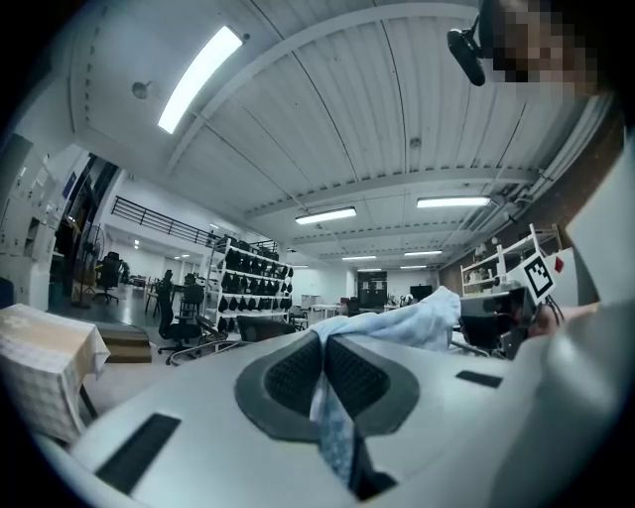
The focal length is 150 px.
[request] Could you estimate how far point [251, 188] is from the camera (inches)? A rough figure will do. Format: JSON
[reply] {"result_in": 98}
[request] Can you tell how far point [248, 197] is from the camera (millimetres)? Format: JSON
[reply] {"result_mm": 2800}
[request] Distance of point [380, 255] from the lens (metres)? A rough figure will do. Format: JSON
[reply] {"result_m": 4.85}
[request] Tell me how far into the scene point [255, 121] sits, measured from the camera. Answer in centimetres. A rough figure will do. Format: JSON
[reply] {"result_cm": 128}
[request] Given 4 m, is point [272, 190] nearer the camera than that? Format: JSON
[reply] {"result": true}
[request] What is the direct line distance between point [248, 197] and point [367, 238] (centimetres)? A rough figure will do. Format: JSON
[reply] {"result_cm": 329}
